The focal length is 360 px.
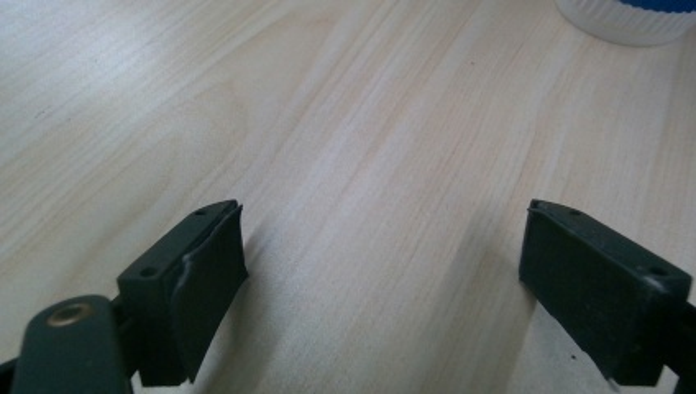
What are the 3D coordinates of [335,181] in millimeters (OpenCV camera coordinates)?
(-4, -5, 118)

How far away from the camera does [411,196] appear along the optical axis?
4.54 inches

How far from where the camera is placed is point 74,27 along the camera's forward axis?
0.496 ft

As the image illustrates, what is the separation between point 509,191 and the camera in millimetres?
116

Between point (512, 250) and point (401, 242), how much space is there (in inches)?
1.33

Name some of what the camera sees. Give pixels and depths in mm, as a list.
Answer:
- single paper cup (632,18): 138 mm

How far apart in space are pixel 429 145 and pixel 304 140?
0.044m

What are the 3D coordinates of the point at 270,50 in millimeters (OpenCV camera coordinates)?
(-32, -61, 146)

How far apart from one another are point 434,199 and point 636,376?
6.5 cm

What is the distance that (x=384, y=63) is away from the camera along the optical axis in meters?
0.143

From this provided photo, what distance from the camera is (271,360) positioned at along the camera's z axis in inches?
3.65

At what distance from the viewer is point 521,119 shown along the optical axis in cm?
13.0

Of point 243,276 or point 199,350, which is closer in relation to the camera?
point 199,350

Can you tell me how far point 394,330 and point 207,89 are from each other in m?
0.109

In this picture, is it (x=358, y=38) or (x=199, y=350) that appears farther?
(x=358, y=38)

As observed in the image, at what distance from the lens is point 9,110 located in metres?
0.129

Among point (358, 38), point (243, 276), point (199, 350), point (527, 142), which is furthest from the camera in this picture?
point (358, 38)

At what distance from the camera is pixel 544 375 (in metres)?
0.092
